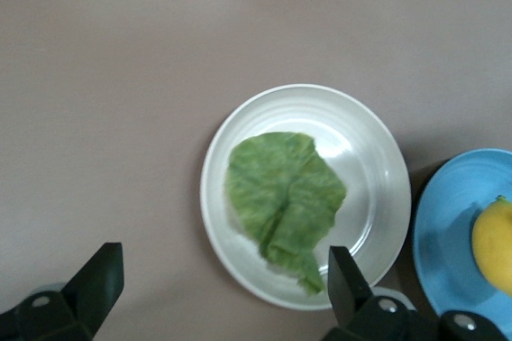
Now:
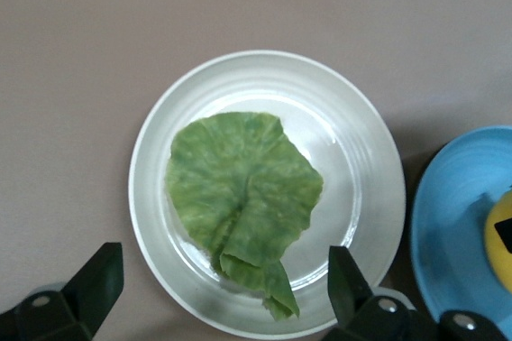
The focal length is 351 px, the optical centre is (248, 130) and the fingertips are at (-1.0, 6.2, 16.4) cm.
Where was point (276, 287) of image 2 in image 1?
[309, 270]
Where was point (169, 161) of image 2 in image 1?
[227, 171]
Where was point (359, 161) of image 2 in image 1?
[375, 174]
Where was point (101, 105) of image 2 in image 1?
[173, 125]
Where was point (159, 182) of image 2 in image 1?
[219, 187]
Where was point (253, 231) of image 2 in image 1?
[293, 227]
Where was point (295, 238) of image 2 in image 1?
[324, 234]
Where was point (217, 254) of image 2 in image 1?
[265, 244]
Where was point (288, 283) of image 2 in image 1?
[317, 268]
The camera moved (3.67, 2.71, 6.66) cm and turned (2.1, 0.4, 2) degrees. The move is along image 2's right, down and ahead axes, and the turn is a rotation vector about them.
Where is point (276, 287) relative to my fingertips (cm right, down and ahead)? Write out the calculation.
Same point in image 1: (309, 270)
Lens distortion: small
Without the rotation = (309, 270) rotated by (-2.1, -0.4, -2) degrees = (313, 283)
Shift in x = 313 - 276 = 37 px
Pixels from centre = 313 - 248 = 65 px
Depth = (focal length * move right - pixels from centre * move ahead) / shift = (351 * 3.67 - 65 * 6.66) / 37 = (1288.17 - 432.9) / 37 = 855.27 / 37 = 23.1 cm
Right of the camera = (x - centre x) * depth / focal length = (276 - 248) * 23.1 / 351 = 1.8 cm
Down from the camera = (y - centre y) * depth / focal length = (287 - 130) * 23.1 / 351 = 10.3 cm
Offset = (right, down, depth) - fingertips = (1.8, 10.3, 23.1) - (-1.0, 6.2, 16.4) = (2.8, 4.1, 6.7) cm
Between the fingers? no
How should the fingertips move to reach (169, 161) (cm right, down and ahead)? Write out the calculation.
Same point in image 1: (227, 171)
Lens distortion: small
Without the rotation = (227, 171) rotated by (-2.1, -0.4, -2) degrees = (226, 185)
Shift in x = 226 - 169 = 57 px
Pixels from centre = 226 - 248 = -22 px
Depth = (focal length * move right - pixels from centre * move ahead) / shift = (351 * 3.67 - (-22) * 6.66) / 57 = (1288.17 - (-146.52)) / 57 = 1434.69 / 57 = 25.2 cm
Right of the camera = (x - centre x) * depth / focal length = (169 - 248) * 25.2 / 351 = -5.7 cm
Down from the camera = (y - centre y) * depth / focal length = (161 - 130) * 25.2 / 351 = 2.2 cm
Offset = (right, down, depth) - fingertips = (-5.7, 2.2, 25.2) - (-1.0, 6.2, 16.4) = (-4.7, -4.0, 8.8) cm
Between the fingers? no
